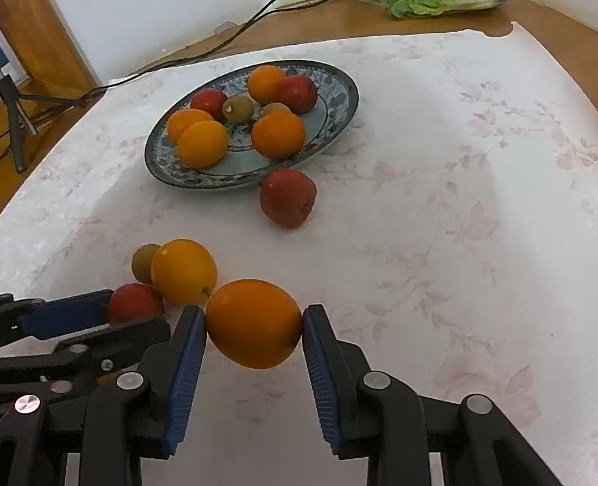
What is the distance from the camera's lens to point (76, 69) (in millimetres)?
437

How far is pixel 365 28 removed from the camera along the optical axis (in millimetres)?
384

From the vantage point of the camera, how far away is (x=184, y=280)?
163mm

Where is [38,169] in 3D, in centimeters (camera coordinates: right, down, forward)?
(-32.4, -9.0, 34.3)

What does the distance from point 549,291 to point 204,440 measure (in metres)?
0.177

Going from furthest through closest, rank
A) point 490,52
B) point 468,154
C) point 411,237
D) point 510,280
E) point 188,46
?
1. point 188,46
2. point 490,52
3. point 468,154
4. point 411,237
5. point 510,280

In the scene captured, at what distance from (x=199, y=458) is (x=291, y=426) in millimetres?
44

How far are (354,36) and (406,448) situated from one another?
0.434 m

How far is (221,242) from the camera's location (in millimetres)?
205

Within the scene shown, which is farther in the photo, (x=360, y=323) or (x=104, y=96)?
(x=104, y=96)

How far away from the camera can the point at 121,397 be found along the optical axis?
6.7 cm

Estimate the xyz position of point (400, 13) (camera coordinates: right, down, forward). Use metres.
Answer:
(0.148, -0.306, 0.387)

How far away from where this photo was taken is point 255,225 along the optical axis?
208 millimetres

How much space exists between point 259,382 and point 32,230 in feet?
0.892

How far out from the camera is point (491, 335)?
13.8 cm

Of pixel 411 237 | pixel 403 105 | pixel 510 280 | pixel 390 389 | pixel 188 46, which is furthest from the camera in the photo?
pixel 188 46

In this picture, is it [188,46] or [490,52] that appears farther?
[188,46]

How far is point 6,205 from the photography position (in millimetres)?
333

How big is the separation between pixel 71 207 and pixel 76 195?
0.015 meters

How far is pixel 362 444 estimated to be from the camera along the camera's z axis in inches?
2.68

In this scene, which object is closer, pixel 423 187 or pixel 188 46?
pixel 423 187

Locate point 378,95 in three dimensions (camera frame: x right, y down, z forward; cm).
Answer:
(6.8, -12.0, 26.6)

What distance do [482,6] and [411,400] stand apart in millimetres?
485
